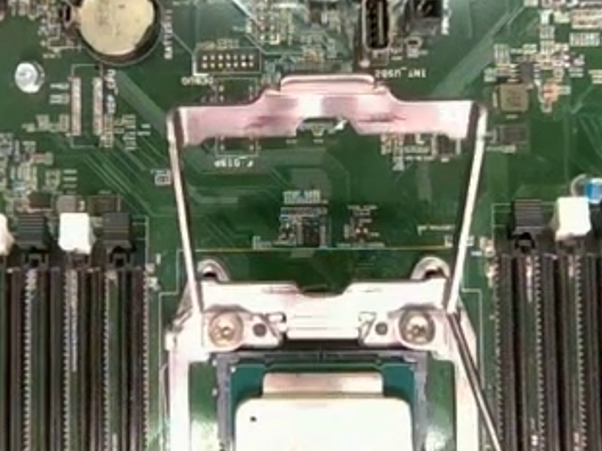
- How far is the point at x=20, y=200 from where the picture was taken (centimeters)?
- 19.4 centimeters
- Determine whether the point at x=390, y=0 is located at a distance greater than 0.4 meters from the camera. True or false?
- false
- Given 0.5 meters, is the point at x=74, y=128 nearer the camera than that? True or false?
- true
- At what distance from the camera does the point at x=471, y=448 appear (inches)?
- 7.6 inches
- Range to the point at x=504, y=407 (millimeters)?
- 193 millimeters
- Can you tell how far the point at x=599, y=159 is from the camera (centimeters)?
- 19.4 centimeters
